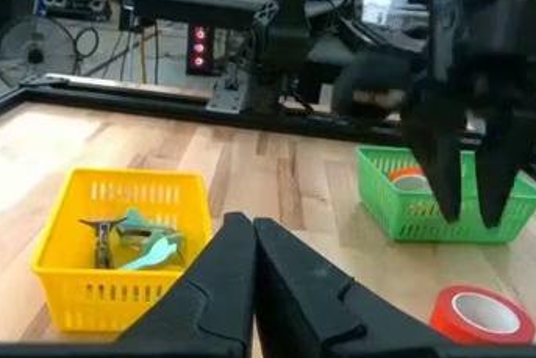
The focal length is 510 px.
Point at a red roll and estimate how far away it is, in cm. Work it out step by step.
Position in the image: (477, 318)
Edge pixels: (432, 313), (530, 318)
Apparent size = sqrt((530 - 432)^2 + (318 - 313)^2) = 98 px
True size: about 6.6 cm
Distance = focal length * true size / apparent size = 510 * 6.6 / 98 = 34.3 cm
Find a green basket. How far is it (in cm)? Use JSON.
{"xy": [405, 210], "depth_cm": 48.2}
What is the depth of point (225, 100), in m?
0.81
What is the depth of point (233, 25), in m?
1.04
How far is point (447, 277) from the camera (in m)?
0.44
